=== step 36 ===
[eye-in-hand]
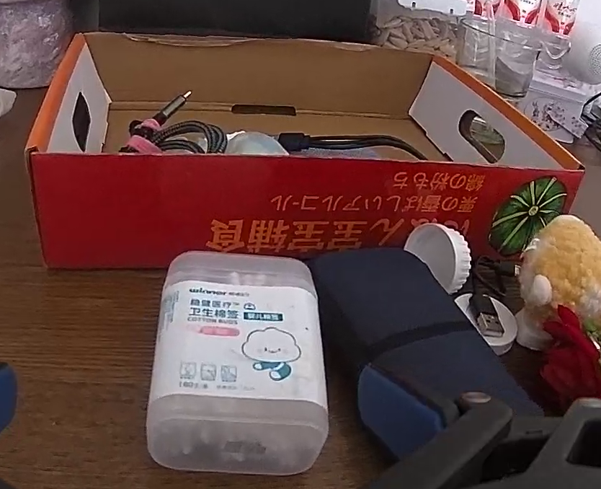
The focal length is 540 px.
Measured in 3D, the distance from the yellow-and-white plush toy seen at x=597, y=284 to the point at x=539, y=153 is 138mm.
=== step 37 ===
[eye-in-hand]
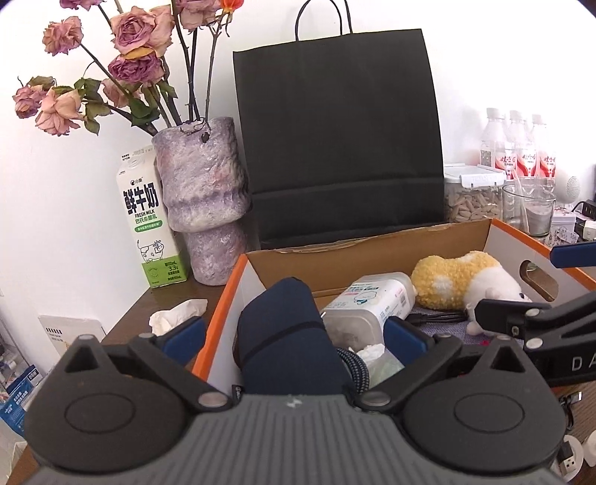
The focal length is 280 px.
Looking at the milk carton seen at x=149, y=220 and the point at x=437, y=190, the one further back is the milk carton seen at x=149, y=220.
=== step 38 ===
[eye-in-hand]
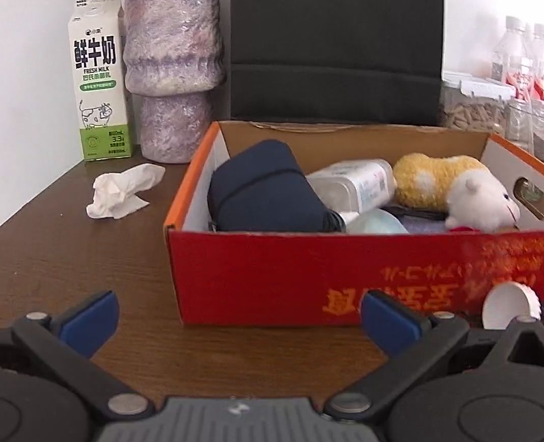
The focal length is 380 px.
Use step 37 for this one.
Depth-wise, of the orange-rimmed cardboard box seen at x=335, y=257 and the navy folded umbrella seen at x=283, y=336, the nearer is the navy folded umbrella.
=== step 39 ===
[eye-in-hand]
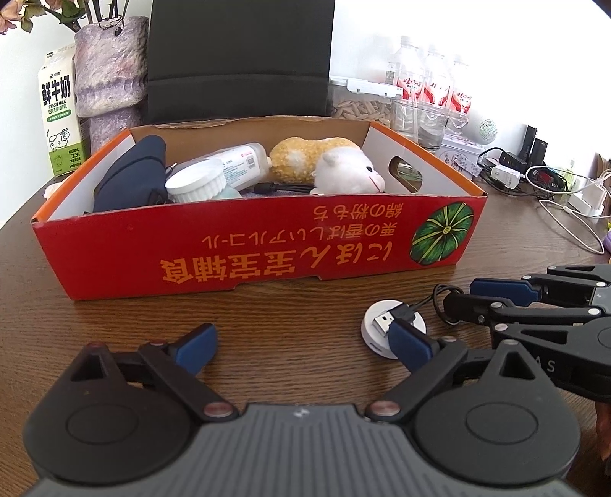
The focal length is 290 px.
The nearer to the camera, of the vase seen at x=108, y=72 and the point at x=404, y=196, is the point at x=404, y=196.
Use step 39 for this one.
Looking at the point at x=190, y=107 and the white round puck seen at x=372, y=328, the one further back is the point at x=190, y=107.
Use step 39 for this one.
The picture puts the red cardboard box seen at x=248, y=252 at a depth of 168mm.
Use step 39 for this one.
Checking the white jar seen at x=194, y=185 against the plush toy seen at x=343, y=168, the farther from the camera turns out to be the plush toy.
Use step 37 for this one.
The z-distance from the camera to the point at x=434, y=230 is 308mm.
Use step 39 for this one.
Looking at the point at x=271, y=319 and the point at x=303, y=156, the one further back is the point at x=303, y=156.
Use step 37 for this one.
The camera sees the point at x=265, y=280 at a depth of 334mm.
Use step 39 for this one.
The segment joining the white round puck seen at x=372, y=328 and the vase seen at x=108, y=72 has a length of 445mm.
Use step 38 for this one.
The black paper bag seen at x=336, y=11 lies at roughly 384mm from the camera.
